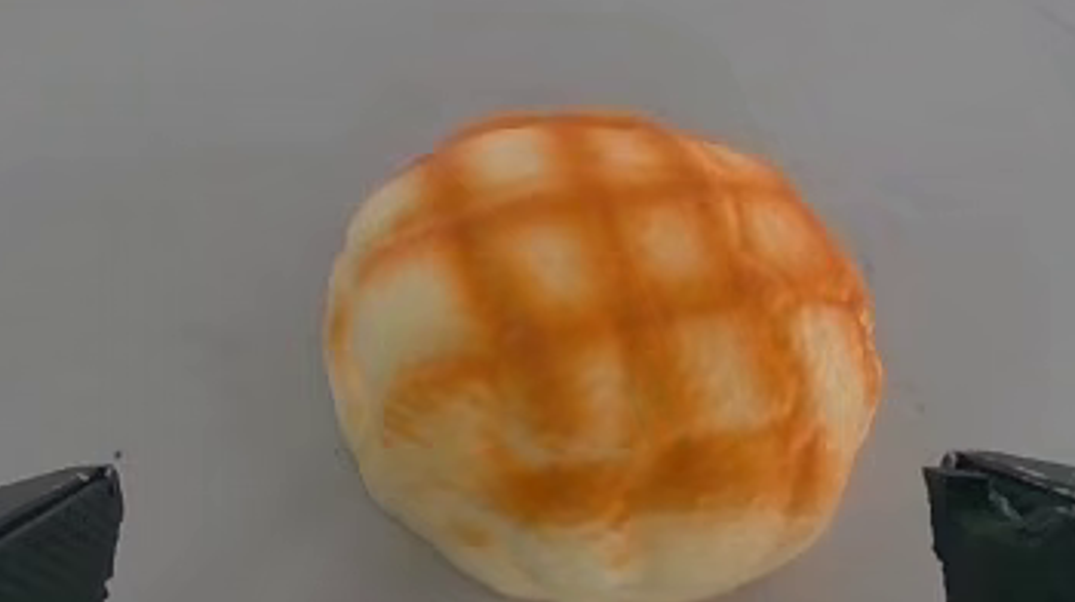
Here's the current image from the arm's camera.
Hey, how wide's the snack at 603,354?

I'd put it at 8.7 cm.

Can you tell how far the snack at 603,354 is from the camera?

It's roughly 16.9 cm from the lens.

